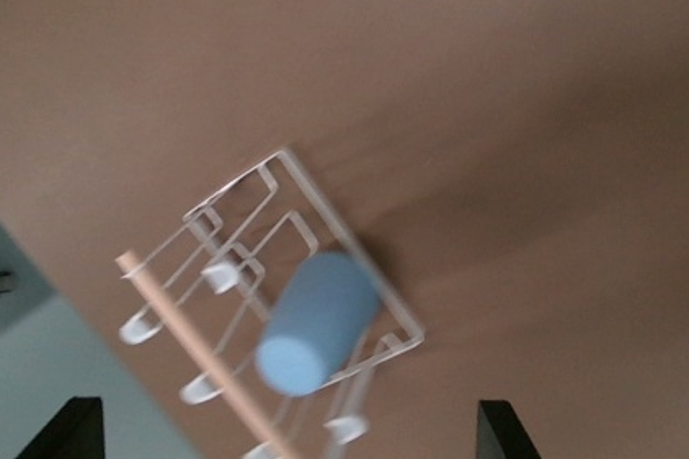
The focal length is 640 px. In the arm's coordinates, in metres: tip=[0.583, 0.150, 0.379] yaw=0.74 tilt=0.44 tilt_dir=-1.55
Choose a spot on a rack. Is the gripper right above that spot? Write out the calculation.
Rack: at (294, 165)
Where the gripper would land: (463, 62)
Error right in the picture ≈ -0.144 m
Error up in the picture ≈ -0.101 m
Picture right, in the arm's axes = (cos(yaw), sin(yaw)) = (cos(0.74), sin(0.74)) = (0.738, 0.674)
Picture up, in the arm's axes = (-sin(yaw), cos(yaw)) = (-0.674, 0.738)
Move = error right × picture right + error up × picture up = -0.144 × (0.738, 0.674) + (-0.101) × (-0.674, 0.738) = (-0.038, -0.172) m
New position = tip + move = (0.583, 0.150) + (-0.038, -0.172) = (0.545, -0.022) m
Distance to move = √((-0.038)² + (-0.172)²) = 0.176 m
Lined up (within 0.02 m)? 0.176 ≥ 0.02, so no
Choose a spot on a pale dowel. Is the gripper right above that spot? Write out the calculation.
Pale dowel: at (213, 368)
Where the gripper would land: (463, 62)
Error right in the picture ≈ -0.145 m
Error up in the picture ≈ -0.187 m
Picture right, in the arm's axes = (cos(yaw), sin(yaw)) = (cos(0.74), sin(0.74)) = (0.738, 0.674)
Picture up, in the arm's axes = (-sin(yaw), cos(yaw)) = (-0.674, 0.738)
Move = error right × picture right + error up × picture up = -0.145 × (0.738, 0.674) + (-0.187) × (-0.674, 0.738) = (0.019, -0.236) m
New position = tip + move = (0.583, 0.150) + (0.019, -0.236) = (0.602, -0.086) m
Distance to move = √(0.019² + (-0.236)²) = 0.237 m
Lined up (within 0.02 m)? 0.237 ≥ 0.02, so no
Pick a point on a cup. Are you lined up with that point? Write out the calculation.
Cup: at (320, 320)
Where the gripper would land: (463, 62)
Error right in the picture ≈ -0.087 m
Error up in the picture ≈ -0.184 m
Picture right, in the arm's axes = (cos(yaw), sin(yaw)) = (cos(0.74), sin(0.74)) = (0.738, 0.674)
Picture up, in the arm's axes = (-sin(yaw), cos(yaw)) = (-0.674, 0.738)
Move = error right × picture right + error up × picture up = -0.087 × (0.738, 0.674) + (-0.184) × (-0.674, 0.738) = (0.060, -0.194) m
New position = tip + move = (0.583, 0.150) + (0.060, -0.194) = (0.643, -0.044) m
Distance to move = √(0.060² + (-0.194)²) = 0.203 m
Lined up (within 0.02 m)? 0.203 ≥ 0.02, so no
